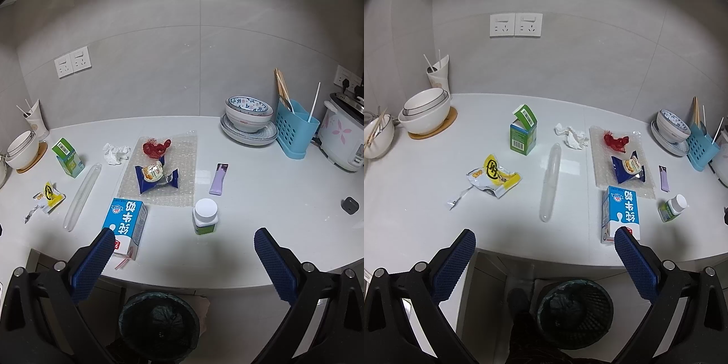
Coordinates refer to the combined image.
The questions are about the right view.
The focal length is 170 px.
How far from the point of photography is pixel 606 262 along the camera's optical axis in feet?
0.91

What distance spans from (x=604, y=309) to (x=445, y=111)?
872mm

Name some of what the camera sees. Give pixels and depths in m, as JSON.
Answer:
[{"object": "counter", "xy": [406, 201], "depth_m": 0.296}]

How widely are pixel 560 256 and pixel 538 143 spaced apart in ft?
0.94

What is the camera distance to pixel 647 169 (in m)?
0.43

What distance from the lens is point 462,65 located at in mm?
488

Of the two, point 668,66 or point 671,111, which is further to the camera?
point 671,111

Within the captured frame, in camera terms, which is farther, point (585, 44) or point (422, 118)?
point (585, 44)

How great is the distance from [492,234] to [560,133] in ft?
1.04

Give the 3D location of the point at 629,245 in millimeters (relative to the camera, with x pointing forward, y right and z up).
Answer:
(85, 48, -36)

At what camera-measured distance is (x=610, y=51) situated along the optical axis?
41.4 cm

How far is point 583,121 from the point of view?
0.53 meters

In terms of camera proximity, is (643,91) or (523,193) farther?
(643,91)

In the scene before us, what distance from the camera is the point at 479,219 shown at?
30.2cm

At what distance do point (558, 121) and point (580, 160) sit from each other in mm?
172

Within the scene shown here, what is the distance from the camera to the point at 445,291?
0.06 meters

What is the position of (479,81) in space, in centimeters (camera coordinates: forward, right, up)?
(55.1, -25.3, 38.9)

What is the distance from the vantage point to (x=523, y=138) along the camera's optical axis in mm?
368
